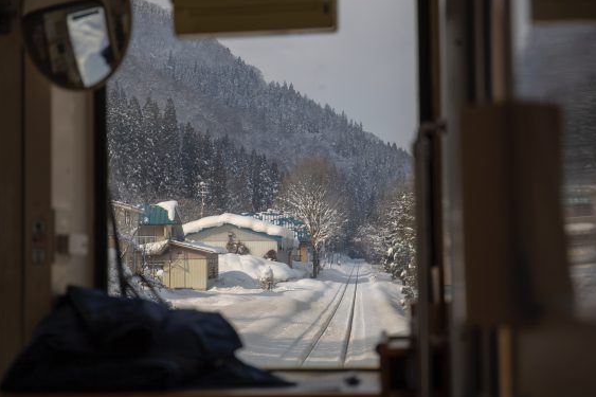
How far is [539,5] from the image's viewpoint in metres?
1.49

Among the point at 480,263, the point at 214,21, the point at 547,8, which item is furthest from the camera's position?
the point at 214,21

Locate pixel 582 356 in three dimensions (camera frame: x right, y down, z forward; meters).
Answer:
(0.48, 0.27, 1.37)

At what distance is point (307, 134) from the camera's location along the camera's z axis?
3.28 m

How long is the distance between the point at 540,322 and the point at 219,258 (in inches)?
81.7

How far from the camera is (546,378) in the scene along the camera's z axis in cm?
152

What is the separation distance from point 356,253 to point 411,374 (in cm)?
75

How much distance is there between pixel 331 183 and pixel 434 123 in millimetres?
958

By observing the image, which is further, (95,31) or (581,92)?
(95,31)

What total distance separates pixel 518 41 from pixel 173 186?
1.98 metres

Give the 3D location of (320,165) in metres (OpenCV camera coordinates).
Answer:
(0.09, -0.13, 3.27)

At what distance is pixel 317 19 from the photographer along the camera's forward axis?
2951mm

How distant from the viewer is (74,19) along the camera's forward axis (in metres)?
2.90

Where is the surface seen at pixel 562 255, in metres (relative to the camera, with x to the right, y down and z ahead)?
(0.40, 0.09, 1.22)

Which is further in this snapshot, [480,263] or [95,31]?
[95,31]

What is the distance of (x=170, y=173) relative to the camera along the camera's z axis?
3.28 metres

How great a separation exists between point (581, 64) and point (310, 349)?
74.8 inches

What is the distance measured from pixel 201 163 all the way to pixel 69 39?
73cm

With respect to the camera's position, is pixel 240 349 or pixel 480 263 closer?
pixel 480 263

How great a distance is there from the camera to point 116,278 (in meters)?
3.19

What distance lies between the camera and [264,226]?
3259mm

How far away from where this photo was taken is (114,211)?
3197mm

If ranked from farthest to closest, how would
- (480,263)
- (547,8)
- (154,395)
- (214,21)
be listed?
(214,21) → (154,395) → (547,8) → (480,263)
